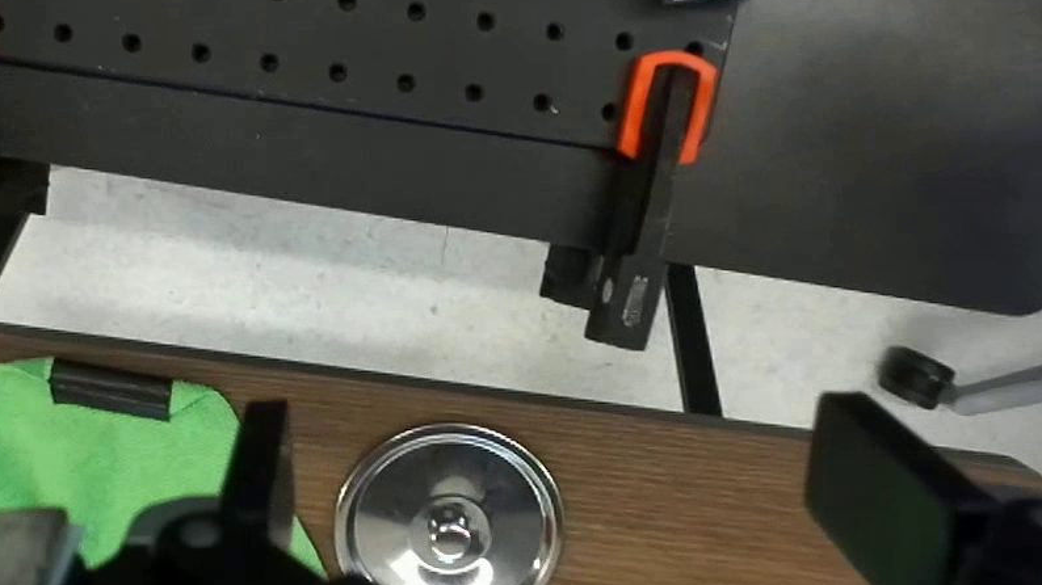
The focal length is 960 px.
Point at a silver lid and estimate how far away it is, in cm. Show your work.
Pixel: (448, 513)
Edge pixels: (359, 464), (549, 576)
Size in the image = √((549 - 359)² + (576 - 464)²) = 221 px
Real size ≈ 9.7 cm
Distance = focal length × real size / size in the image = 960 × 9.7 / 221 = 42.1 cm
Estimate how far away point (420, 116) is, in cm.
37.0
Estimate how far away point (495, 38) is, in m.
0.360
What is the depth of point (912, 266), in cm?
38.7
